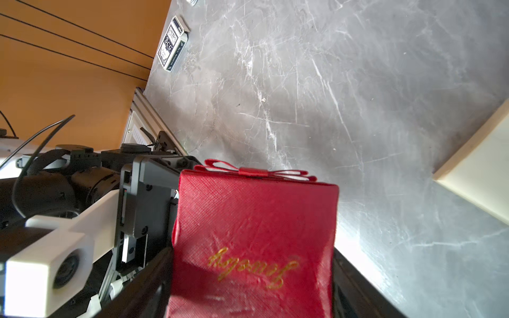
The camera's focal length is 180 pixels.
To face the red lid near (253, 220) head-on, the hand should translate 0.2 centimetres right and 2.3 centimetres up.
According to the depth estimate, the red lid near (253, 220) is 8.6 centimetres from the camera.
